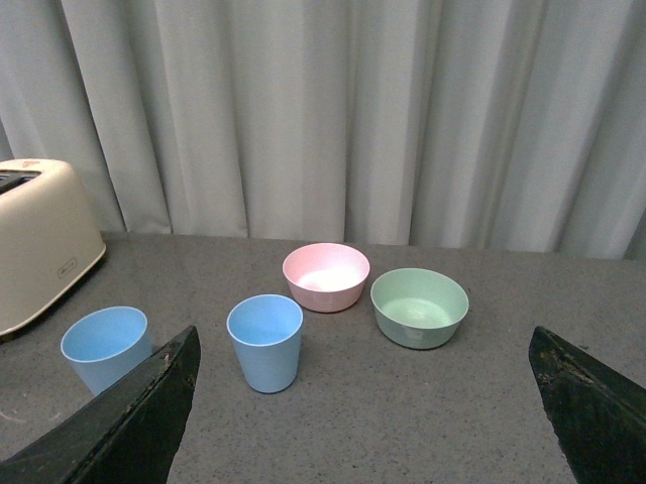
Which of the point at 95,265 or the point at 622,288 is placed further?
the point at 95,265

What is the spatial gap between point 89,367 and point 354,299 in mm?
313

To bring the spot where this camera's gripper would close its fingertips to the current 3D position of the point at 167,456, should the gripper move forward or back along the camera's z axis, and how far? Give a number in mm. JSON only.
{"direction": "back", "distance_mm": 17}

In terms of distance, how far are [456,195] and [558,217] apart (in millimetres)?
172

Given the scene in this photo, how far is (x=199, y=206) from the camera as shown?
2.258 feet

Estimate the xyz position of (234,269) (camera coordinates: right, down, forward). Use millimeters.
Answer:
(-140, 36, 634)

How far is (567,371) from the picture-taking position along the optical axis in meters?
0.085

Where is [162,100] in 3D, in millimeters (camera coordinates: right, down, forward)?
(-245, -223, 607)

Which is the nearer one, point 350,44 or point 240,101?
point 350,44

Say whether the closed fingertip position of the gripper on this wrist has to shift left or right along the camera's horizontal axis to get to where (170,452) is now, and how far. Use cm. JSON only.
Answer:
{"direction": "left", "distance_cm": 4.0}

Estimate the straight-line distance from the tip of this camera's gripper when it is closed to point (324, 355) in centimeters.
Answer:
38.8

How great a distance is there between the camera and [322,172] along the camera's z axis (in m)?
0.637

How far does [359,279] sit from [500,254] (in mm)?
277

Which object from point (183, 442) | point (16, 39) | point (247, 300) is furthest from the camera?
point (16, 39)

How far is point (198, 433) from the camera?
0.385m

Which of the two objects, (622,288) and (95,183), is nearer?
(622,288)

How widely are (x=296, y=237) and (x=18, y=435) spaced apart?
45.9 cm

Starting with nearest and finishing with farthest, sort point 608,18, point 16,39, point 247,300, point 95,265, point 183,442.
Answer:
point 183,442 < point 247,300 < point 608,18 < point 16,39 < point 95,265

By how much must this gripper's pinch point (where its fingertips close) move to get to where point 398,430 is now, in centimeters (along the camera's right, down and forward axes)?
(6.4, 15.5, 28.6)

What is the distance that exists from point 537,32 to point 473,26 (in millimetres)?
94

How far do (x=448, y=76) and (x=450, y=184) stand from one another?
0.548 ft

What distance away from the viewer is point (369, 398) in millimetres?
419

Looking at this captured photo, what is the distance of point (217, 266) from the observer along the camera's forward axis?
0.640 meters

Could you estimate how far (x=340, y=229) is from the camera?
0.708 meters

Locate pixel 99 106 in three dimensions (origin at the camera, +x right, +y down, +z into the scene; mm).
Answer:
(-326, -205, 580)

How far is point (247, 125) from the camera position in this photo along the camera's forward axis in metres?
0.626

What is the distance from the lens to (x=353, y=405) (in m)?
0.410
